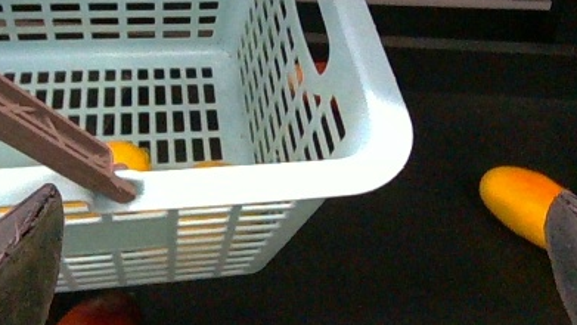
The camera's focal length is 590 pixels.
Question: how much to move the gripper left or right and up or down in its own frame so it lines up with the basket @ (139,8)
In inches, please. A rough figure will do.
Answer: left by 4; down by 5

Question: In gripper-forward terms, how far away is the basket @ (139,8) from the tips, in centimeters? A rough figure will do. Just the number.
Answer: 39

